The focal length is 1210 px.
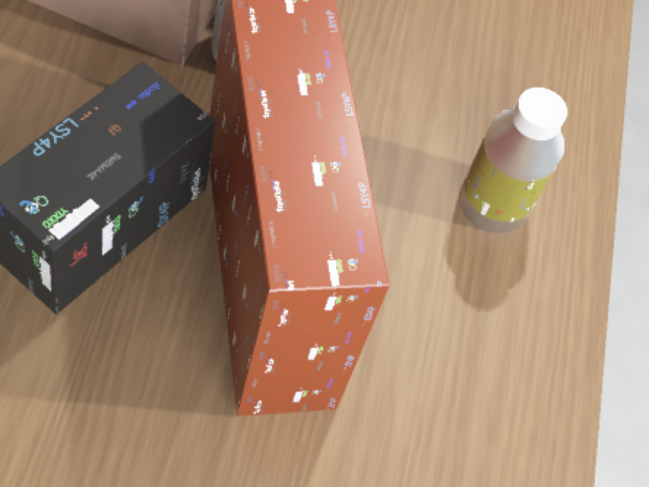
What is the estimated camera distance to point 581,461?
2.414 feet

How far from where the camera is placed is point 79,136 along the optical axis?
2.310 feet

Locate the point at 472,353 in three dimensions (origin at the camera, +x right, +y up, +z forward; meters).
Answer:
(0.093, -0.068, 0.761)

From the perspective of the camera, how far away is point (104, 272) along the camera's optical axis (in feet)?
2.444

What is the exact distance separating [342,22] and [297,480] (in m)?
0.350

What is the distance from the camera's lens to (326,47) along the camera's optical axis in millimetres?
665

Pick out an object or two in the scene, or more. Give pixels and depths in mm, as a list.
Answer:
- box (291, 199): 611 mm

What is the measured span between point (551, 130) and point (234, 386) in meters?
0.244

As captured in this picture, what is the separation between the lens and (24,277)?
2.375 ft

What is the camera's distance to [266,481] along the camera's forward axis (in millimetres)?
697

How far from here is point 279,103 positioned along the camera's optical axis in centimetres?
64.0

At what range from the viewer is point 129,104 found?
721mm

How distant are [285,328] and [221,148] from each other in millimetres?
160

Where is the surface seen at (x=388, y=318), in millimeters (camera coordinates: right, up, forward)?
(40, -47, 764)

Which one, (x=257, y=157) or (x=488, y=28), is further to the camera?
(x=488, y=28)

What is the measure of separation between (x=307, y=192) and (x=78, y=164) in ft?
0.513
